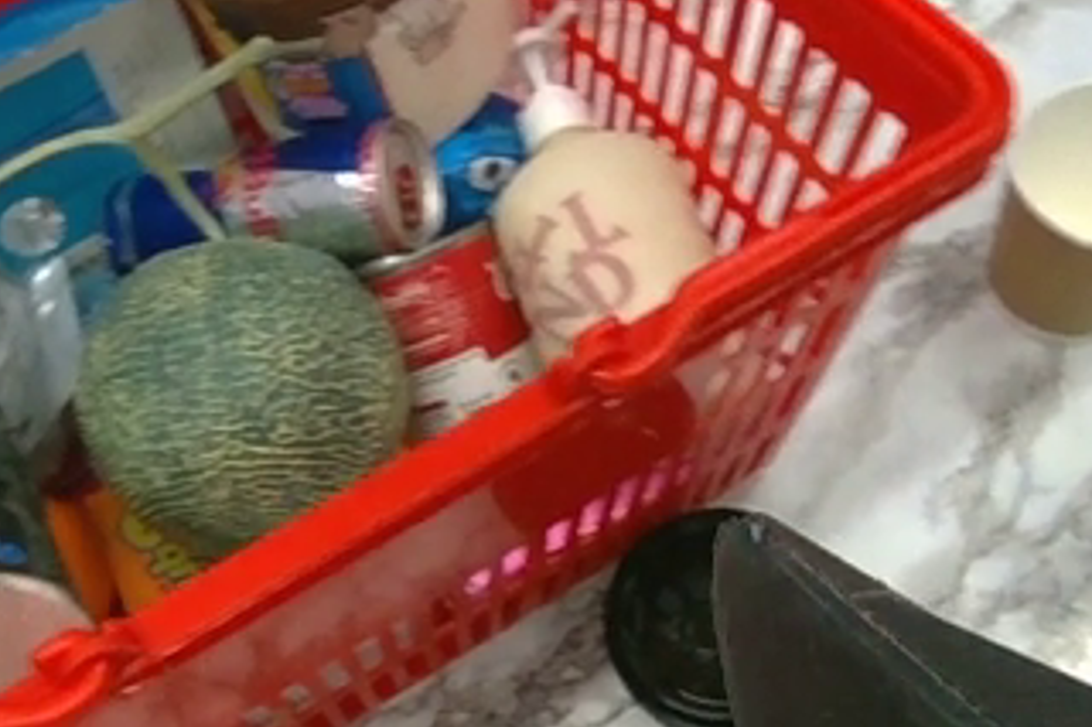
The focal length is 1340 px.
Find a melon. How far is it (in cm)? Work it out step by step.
Pixel: (240, 373)
Opposite edges: (94, 458), (376, 304)
Span in pixels = sqrt((376 - 94)^2 + (458 - 304)^2) = 321 px
Actual span ≈ 11.3 cm
Distance from the camera = focal length * actual span / span in pixels = 1340 * 11.3 / 321 = 47.2 cm
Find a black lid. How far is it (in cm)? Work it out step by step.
Pixel: (660, 612)
Opposite edges: (669, 724), (672, 519)
Span in pixels = sqrt((672 - 669)^2 + (724 - 519)^2) = 205 px
Actual span ≈ 8.0 cm
Distance from the camera = focal length * actual span / span in pixels = 1340 * 8.0 / 205 = 52.3 cm
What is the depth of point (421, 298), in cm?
52.2
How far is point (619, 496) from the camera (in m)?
0.488
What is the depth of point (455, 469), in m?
0.342
